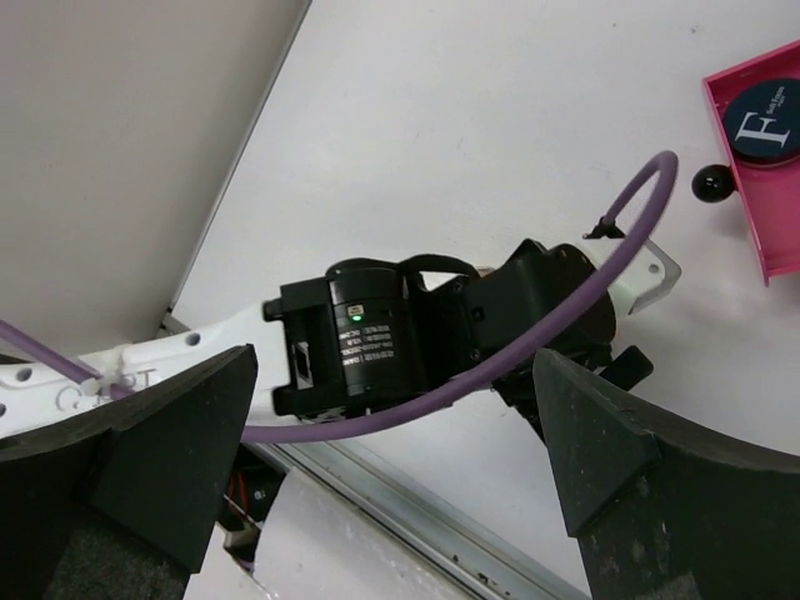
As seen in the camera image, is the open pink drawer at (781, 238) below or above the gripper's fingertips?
Above.
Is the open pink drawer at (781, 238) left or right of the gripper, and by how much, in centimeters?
Right: 28.5 cm.
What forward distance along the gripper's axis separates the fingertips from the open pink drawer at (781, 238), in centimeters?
19.0 cm.
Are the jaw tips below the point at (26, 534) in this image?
No.
